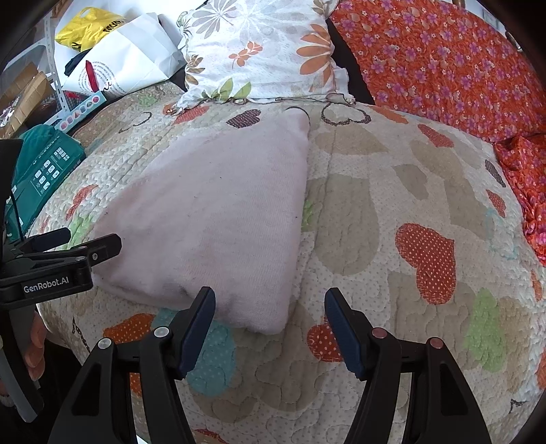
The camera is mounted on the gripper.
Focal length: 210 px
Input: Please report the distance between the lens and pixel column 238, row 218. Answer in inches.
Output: 6.3 in
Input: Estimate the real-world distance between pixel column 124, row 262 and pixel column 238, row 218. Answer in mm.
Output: 113 mm
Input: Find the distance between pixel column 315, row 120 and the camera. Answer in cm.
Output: 33.1 cm
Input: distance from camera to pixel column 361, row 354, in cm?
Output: 6.4 cm
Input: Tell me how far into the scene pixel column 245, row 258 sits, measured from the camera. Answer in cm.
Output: 14.0 cm
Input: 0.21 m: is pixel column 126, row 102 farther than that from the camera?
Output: yes
